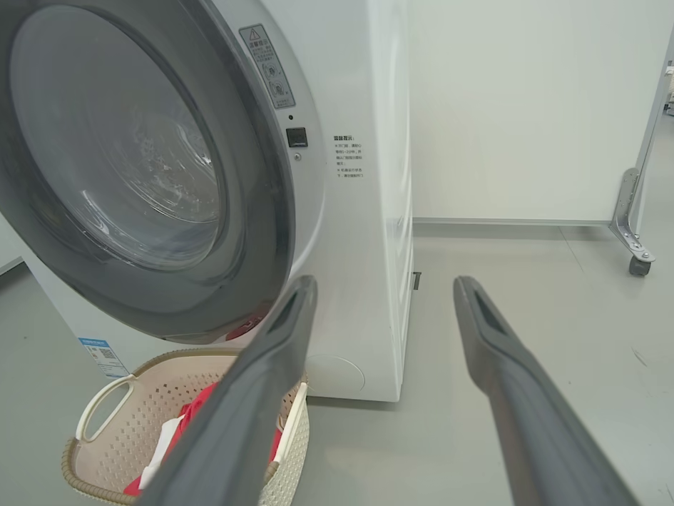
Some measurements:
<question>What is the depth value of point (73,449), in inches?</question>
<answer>17.2 in</answer>
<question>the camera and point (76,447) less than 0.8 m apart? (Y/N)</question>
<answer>Y</answer>
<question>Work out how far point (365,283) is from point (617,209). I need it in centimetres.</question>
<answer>87.6 cm</answer>
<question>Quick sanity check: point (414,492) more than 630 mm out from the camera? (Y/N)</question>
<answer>N</answer>
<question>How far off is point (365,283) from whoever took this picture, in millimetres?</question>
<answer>455 mm</answer>
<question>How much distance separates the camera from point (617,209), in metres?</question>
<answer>0.898 m</answer>
